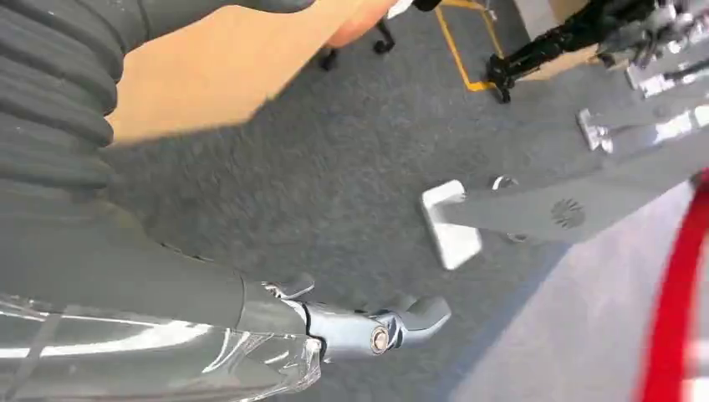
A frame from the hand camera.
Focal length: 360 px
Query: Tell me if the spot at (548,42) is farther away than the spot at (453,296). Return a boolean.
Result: True
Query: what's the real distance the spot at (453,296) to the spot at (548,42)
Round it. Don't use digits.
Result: Four feet.
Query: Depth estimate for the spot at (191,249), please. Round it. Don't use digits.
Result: Three feet.
